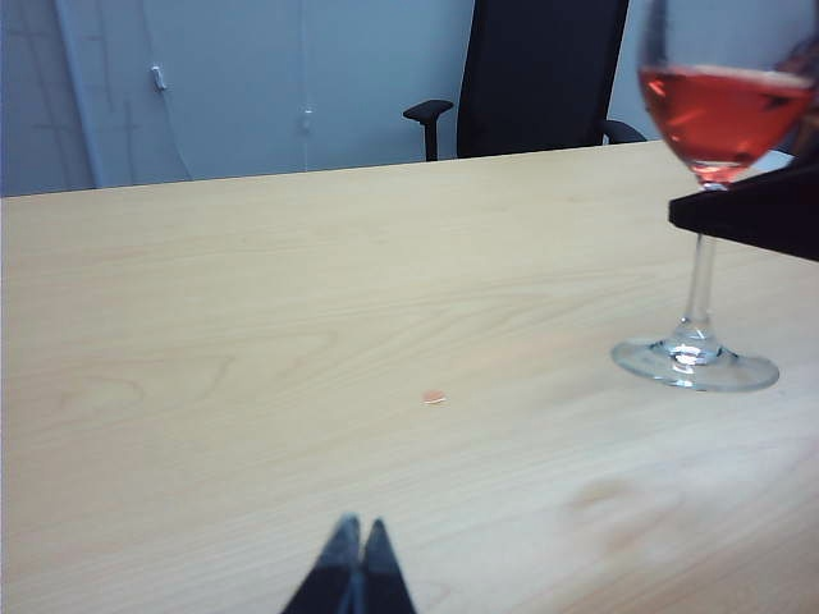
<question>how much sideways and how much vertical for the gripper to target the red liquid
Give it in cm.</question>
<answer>12.6 cm to the right and 3.4 cm up.</answer>
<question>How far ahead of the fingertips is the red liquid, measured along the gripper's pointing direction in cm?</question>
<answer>The red liquid is 17.5 cm ahead.</answer>
